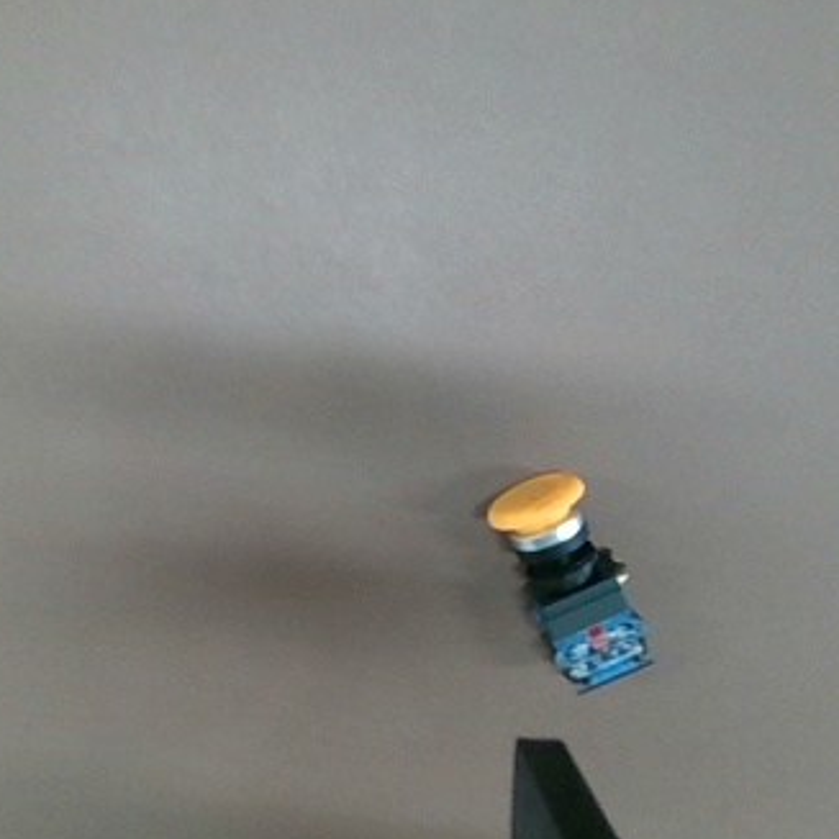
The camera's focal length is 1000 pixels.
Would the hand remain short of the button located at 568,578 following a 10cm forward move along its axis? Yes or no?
yes
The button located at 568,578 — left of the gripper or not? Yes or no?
no
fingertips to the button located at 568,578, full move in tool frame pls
right 11.8cm; down 3.4cm; forward 21.7cm
